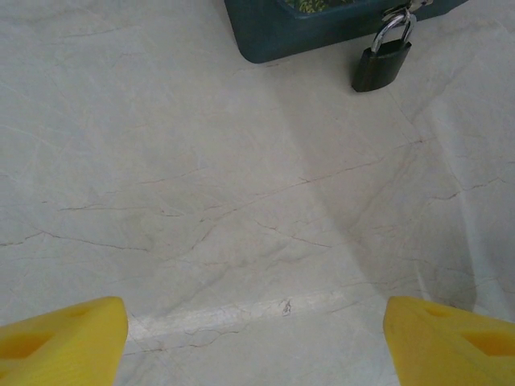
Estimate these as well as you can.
[request] If you faced the camera, which of your ears, right or left, would be farther from the silver shackle located at <378, 38>?
a. right b. left
[reply] a
[request] Should the gripper head right in the camera's view if it wants to get sideways closer to the silver shackle located at <378, 38>?
a. yes b. no
[reply] a
